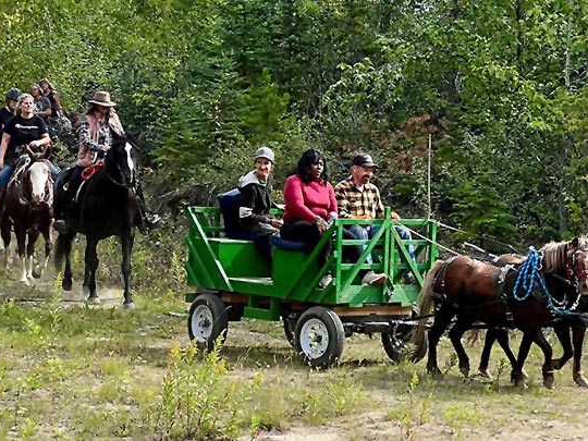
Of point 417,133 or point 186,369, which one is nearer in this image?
point 186,369

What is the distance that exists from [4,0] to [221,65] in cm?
620

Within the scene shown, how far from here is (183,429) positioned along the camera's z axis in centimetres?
749

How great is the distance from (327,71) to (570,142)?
782 cm

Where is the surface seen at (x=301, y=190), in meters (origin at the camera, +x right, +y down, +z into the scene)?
(0.07, -0.32, 10.93)

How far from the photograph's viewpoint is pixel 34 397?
8518 millimetres

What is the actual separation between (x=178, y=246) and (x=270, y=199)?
7765mm

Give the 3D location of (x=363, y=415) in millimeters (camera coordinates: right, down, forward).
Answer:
(564, 1591, 8471)

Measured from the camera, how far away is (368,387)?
9740mm

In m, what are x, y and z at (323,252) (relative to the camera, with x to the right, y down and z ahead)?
(0.30, 0.32, 10.46)

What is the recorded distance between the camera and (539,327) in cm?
984

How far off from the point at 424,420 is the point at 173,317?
649 centimetres

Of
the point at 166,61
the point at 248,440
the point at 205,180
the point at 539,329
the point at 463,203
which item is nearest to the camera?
the point at 248,440

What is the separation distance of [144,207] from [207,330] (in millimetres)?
3655

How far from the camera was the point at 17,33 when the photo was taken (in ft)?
70.0

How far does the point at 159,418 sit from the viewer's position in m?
7.62

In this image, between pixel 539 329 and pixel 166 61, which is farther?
pixel 166 61

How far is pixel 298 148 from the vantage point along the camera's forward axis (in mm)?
20007

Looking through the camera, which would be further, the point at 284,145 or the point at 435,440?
the point at 284,145

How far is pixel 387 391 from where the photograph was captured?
9.58 meters

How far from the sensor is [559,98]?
16000 mm

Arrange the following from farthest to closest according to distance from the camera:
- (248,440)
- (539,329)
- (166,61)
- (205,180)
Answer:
(166,61) > (205,180) > (539,329) > (248,440)

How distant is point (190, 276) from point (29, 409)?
13.5 feet
